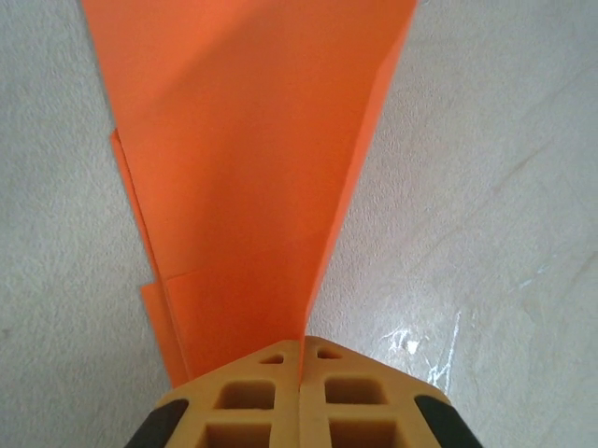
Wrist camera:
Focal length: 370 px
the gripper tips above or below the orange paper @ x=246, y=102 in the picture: below
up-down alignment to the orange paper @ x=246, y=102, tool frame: 5.7 centimetres up
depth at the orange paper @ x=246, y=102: 10.6 centimetres
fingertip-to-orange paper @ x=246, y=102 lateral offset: 1.5 centimetres to the left
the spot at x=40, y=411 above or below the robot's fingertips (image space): below
